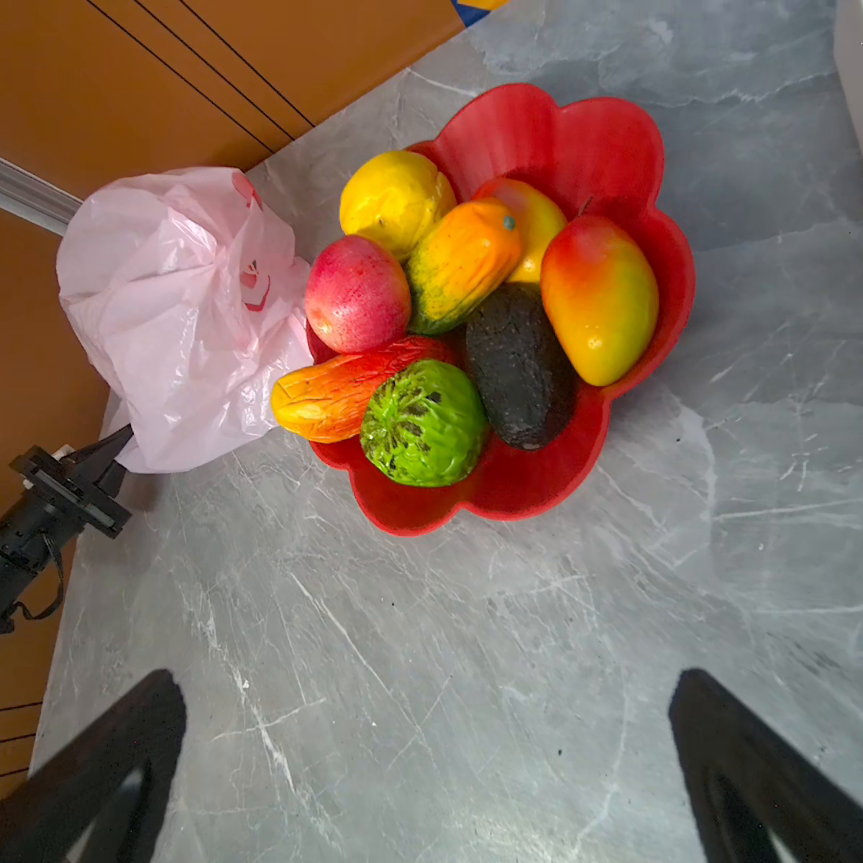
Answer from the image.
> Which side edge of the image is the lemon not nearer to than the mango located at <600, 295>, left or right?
right
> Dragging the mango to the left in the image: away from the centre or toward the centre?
toward the centre
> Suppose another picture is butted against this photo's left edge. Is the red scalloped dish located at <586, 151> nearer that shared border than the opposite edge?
no
